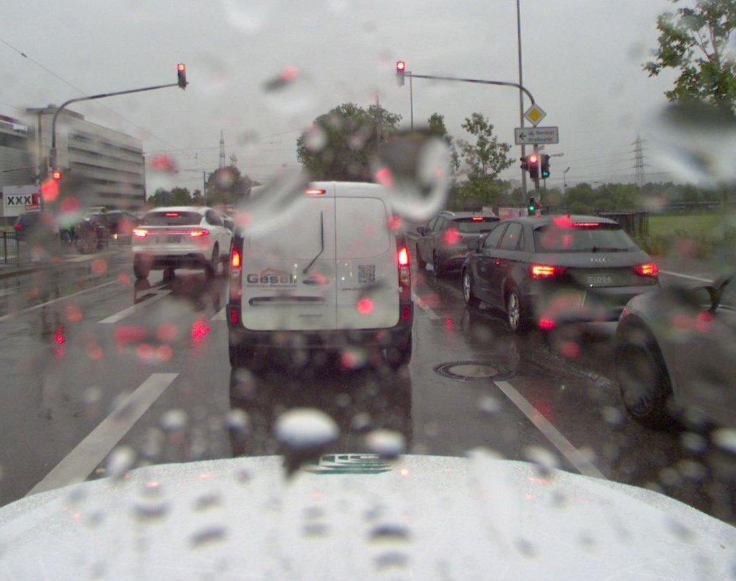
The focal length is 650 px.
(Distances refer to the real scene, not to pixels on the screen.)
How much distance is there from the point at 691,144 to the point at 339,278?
64.7 ft

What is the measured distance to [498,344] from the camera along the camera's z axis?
25.2 feet

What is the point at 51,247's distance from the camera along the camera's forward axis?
1946 centimetres

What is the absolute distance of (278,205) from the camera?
5.87 metres

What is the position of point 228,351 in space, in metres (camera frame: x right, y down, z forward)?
(-1.25, 0.53, 5.85)

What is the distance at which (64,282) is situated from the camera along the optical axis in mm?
23362

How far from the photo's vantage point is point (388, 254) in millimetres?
5981

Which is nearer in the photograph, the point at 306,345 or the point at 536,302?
the point at 306,345

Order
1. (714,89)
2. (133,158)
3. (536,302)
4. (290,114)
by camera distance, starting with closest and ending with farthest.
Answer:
(290,114), (536,302), (133,158), (714,89)

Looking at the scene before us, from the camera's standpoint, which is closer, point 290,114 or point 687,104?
point 290,114

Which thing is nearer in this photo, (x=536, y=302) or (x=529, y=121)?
(x=536, y=302)

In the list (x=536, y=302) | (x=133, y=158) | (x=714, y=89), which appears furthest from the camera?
(x=714, y=89)

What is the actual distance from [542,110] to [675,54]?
6572 millimetres

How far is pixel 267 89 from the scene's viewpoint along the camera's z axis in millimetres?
5630

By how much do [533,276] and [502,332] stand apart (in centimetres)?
72

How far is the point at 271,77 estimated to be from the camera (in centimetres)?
565

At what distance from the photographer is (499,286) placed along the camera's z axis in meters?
7.69

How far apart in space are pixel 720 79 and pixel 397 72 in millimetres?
10122

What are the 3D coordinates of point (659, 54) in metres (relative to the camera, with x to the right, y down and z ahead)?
(7.61, -6.11, 17.01)

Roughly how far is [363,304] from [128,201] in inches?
375

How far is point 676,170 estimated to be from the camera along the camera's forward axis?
71.7ft

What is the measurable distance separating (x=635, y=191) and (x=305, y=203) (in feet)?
63.5

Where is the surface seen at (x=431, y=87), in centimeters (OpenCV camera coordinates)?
(226, -719, 2298)
